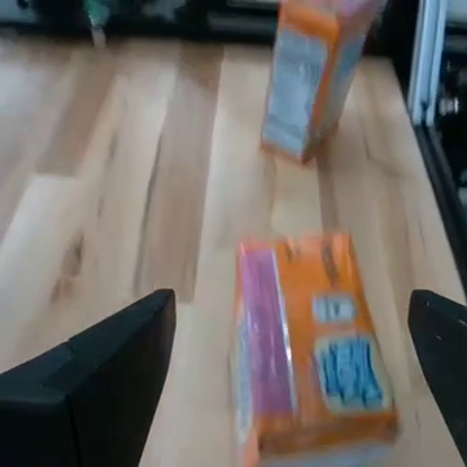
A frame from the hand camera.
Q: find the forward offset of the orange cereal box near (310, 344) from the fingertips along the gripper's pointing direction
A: 0.014 m
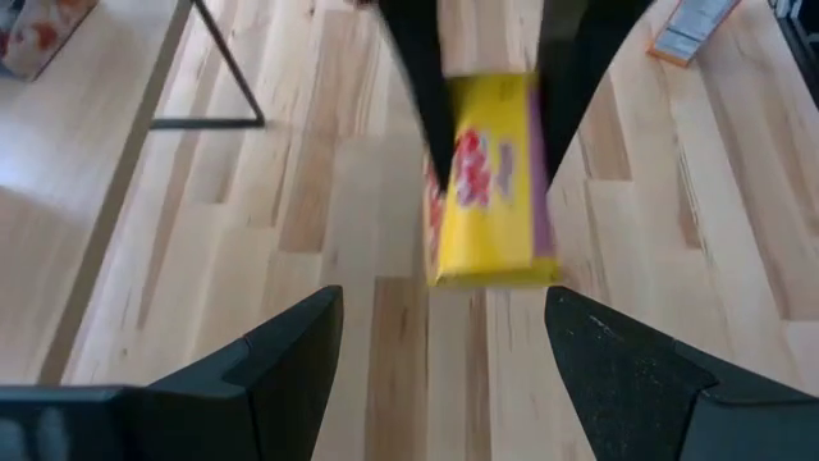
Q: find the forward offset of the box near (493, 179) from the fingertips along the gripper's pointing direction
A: 0.029 m
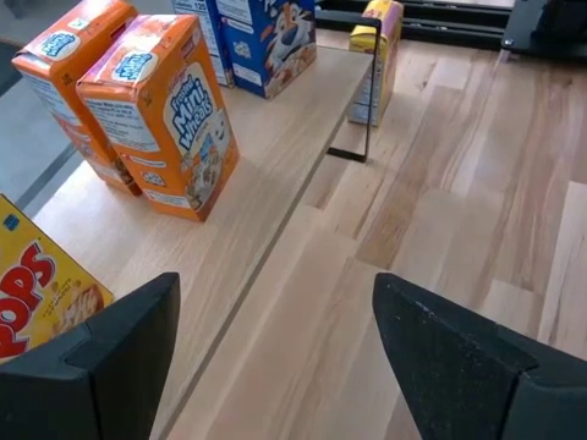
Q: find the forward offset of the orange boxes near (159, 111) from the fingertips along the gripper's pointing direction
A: 0.131 m
